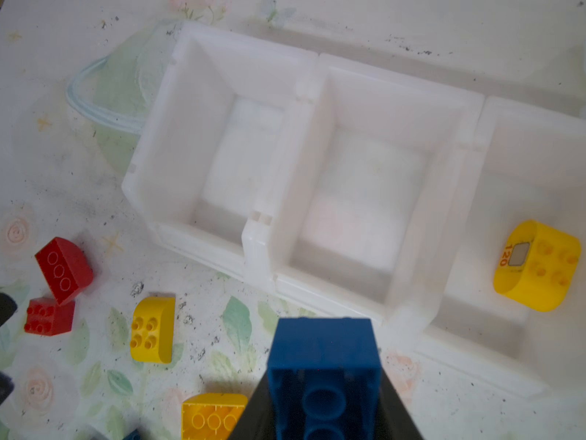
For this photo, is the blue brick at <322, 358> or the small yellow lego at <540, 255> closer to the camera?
The blue brick is closest.
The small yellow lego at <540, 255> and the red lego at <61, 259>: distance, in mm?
~456 millimeters
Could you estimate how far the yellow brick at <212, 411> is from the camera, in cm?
That's 23.0 centimeters.
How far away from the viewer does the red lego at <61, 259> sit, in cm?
Its depth is about 26.7 centimeters.
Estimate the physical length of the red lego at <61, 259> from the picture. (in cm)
It comes to about 6.7 centimeters.
